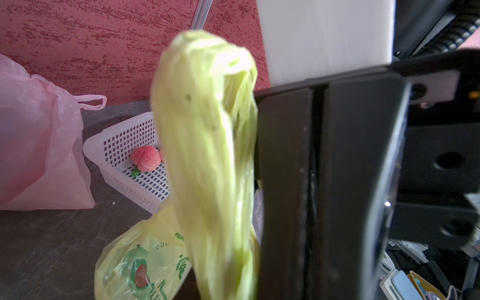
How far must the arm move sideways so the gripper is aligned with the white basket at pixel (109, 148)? 28.6 centimetres to the left
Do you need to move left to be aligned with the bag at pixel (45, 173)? yes
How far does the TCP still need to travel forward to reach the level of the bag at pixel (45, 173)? around 15.1 centimetres
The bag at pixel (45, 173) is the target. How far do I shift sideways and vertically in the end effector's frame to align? 29.4 centimetres to the left, 5.9 centimetres down
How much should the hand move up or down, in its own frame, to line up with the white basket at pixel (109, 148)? 8.0 centimetres down
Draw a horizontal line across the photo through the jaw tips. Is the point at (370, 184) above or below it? above
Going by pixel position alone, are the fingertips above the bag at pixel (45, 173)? no
